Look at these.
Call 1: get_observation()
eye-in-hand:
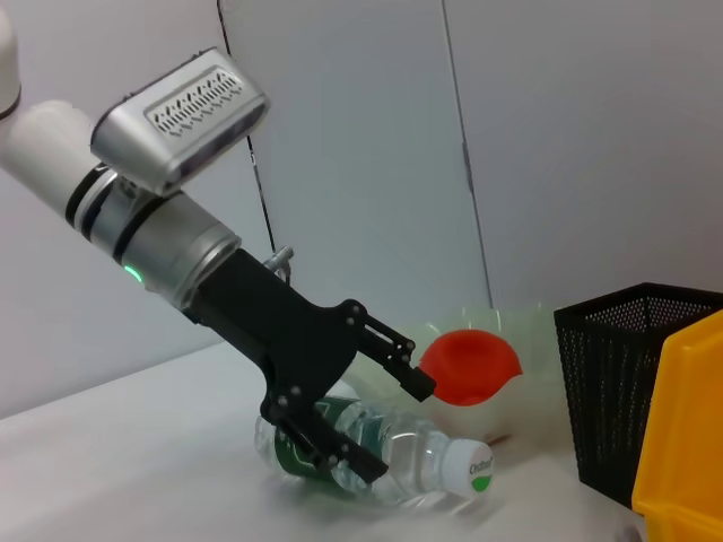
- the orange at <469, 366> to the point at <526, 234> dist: 159 millimeters
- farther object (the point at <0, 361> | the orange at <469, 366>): the point at <0, 361>
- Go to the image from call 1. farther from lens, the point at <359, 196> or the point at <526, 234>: the point at <359, 196>
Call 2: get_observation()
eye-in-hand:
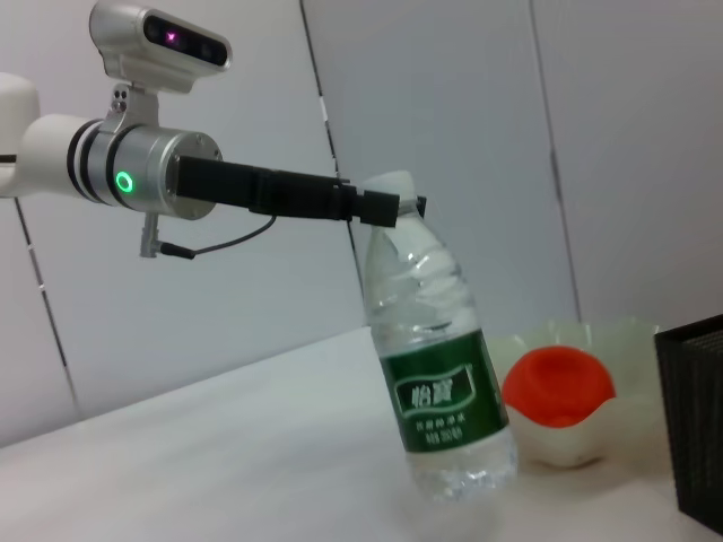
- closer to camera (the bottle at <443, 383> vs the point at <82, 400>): the bottle at <443, 383>
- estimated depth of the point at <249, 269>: 922 millimeters
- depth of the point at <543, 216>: 655 millimeters
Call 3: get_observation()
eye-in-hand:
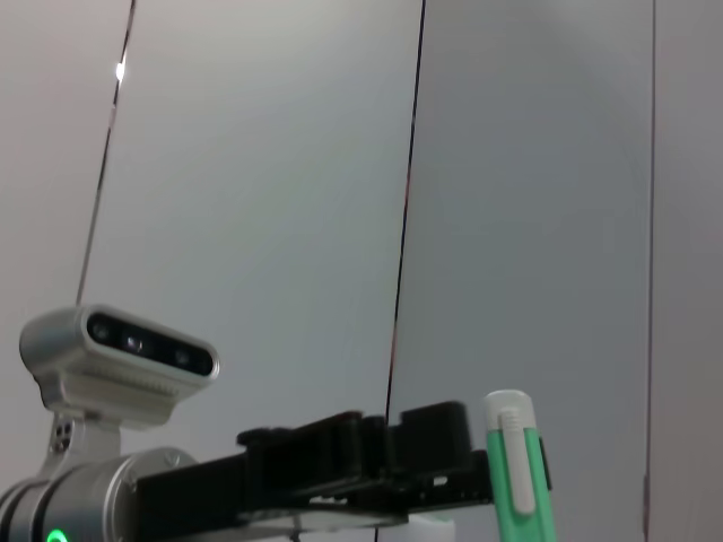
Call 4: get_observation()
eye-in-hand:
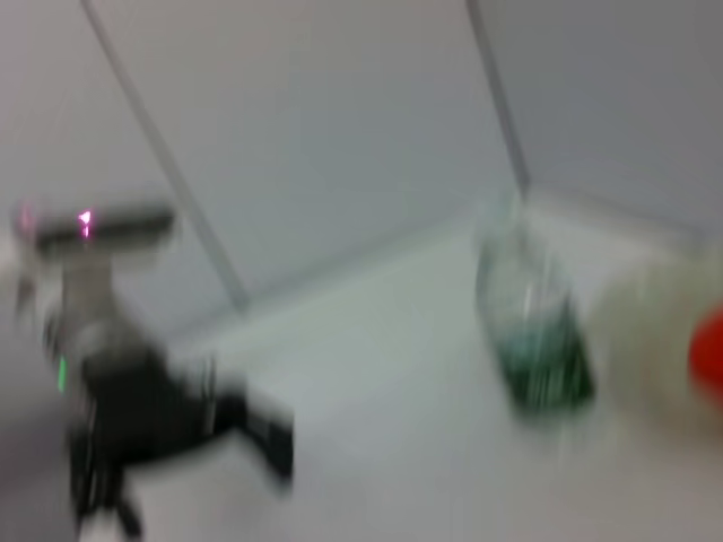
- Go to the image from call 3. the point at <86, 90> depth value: 792 millimeters
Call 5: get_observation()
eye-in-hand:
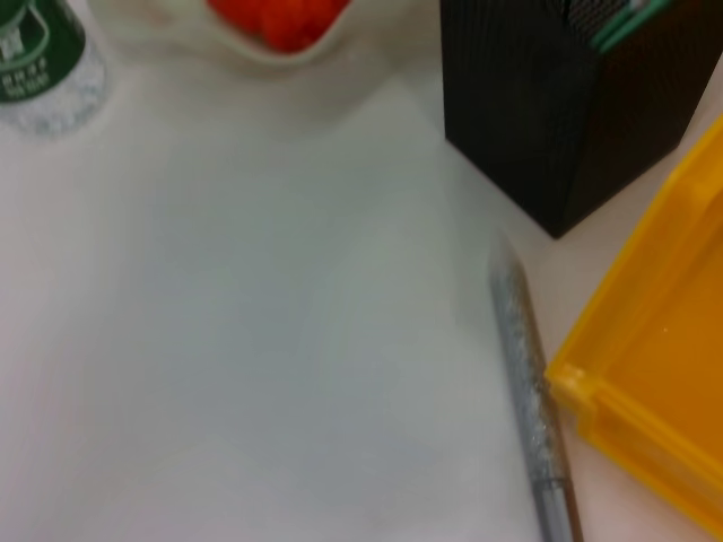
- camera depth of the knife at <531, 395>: 245 millimeters
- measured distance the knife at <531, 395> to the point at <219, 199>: 159 millimeters
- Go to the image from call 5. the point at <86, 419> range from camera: 270 millimeters
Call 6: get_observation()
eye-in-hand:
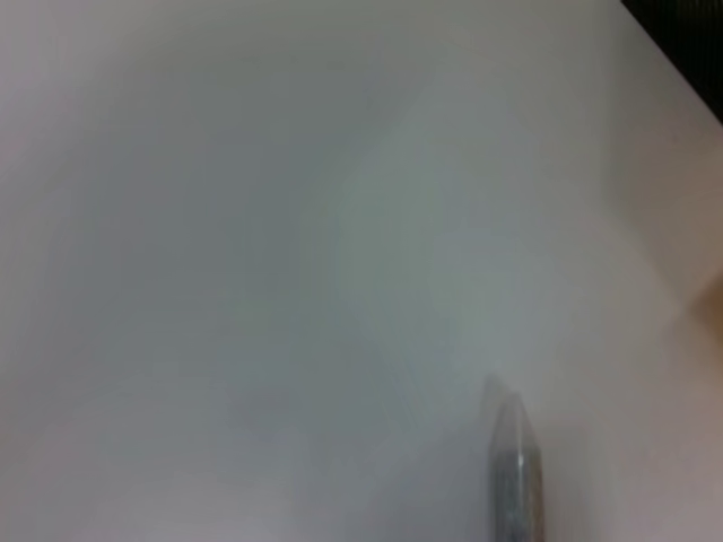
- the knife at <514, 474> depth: 206 millimeters
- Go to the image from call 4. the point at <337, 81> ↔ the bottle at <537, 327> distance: 479 millimeters
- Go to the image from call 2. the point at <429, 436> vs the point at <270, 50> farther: the point at <270, 50>
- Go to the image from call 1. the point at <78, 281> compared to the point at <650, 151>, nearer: the point at <650, 151>
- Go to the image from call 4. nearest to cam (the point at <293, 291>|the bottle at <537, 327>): the bottle at <537, 327>
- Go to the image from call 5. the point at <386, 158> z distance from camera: 305 millimeters
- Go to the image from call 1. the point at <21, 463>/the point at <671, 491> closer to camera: the point at <671, 491>
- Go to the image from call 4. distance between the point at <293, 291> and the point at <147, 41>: 310 millimeters
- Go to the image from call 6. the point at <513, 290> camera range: 228 millimeters
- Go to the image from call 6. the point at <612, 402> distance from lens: 214 millimeters
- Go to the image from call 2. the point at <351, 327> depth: 996 millimeters
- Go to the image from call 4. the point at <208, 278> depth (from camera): 866 millimeters
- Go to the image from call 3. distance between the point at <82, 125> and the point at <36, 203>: 103 millimeters
